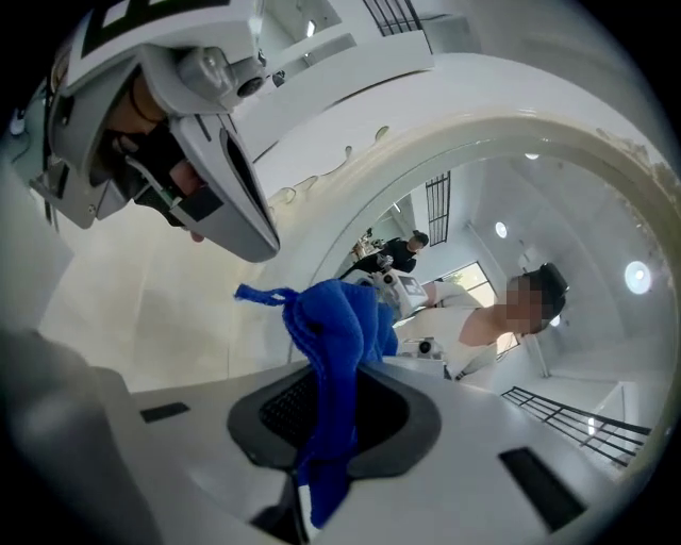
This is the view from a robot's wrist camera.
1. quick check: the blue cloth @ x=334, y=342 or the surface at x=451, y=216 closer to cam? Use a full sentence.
In the comparison between the blue cloth @ x=334, y=342 and the surface at x=451, y=216, the closer to the camera is the blue cloth @ x=334, y=342.
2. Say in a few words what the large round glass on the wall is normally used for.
Seeing one's reflection
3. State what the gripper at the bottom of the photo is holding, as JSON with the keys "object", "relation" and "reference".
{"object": "blue cloth", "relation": "in", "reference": "gripper"}
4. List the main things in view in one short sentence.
A blue cloth, grey and black gripper devices, a round mirror, and two people and ceiling lights in the reflection are in view.
